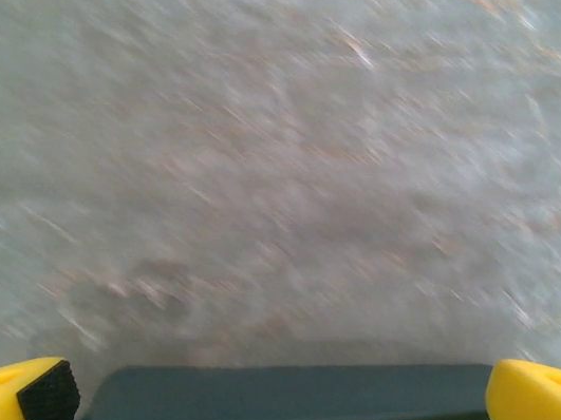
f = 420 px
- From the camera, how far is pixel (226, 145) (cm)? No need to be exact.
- 17 centimetres
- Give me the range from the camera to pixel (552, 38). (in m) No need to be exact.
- 0.23 metres
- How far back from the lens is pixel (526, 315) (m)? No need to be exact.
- 0.19 metres
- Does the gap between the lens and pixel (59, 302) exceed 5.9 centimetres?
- yes
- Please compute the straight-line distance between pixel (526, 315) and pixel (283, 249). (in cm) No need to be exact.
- 12 centimetres
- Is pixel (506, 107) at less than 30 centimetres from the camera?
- yes
